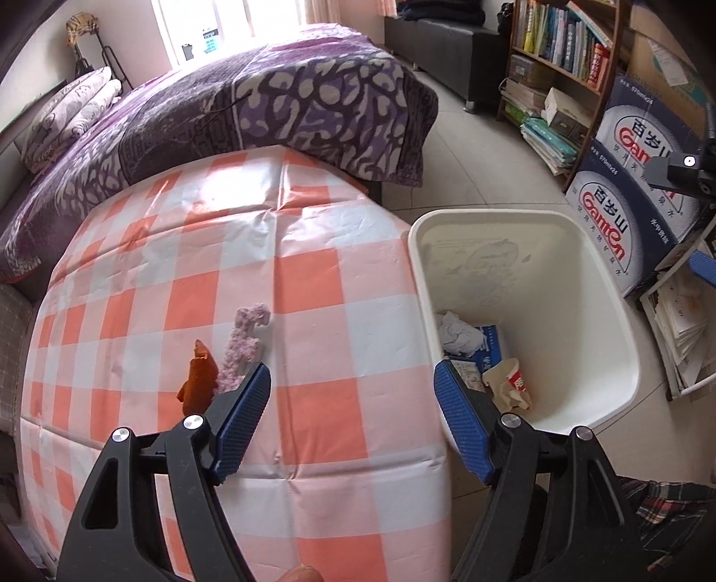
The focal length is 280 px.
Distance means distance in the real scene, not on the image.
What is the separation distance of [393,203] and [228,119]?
0.41 m

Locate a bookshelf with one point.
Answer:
(560, 45)

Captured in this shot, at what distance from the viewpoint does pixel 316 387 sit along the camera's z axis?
0.18 metres

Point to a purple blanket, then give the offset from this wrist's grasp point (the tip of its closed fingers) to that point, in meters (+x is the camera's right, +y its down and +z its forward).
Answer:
[250,98], offset (-0.158, -0.343, 0.195)

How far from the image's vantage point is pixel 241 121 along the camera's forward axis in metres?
0.34

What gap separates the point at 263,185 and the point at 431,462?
1.034 feet

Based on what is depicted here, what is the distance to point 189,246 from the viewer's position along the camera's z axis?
246 millimetres

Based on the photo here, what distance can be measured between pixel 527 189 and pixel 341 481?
828mm

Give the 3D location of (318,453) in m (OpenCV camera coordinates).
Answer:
(-0.022, 0.100, 0.155)

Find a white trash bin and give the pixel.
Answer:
(621, 323)

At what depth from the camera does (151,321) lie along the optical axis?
0.689 feet

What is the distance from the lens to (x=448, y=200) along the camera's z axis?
2.025 ft

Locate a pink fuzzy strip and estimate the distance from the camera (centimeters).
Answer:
(246, 333), 18.8 centimeters

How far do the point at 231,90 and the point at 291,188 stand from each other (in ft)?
0.80

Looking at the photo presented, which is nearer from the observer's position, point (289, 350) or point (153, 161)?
point (289, 350)

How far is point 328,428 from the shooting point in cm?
16.3

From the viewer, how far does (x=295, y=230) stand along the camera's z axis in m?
0.25

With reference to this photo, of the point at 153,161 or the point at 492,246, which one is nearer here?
the point at 492,246

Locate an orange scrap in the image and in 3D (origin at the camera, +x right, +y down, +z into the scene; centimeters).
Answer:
[199,378], at (-10.5, 5.7, 16.3)

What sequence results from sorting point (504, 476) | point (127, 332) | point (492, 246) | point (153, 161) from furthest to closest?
point (153, 161) > point (492, 246) > point (127, 332) > point (504, 476)

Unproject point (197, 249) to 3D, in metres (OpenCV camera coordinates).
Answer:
(-0.156, -0.048, 0.244)

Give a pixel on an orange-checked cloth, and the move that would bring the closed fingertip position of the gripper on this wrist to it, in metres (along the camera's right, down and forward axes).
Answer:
(312, 287), offset (-0.031, -0.042, 0.084)

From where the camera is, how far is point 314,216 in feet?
0.85
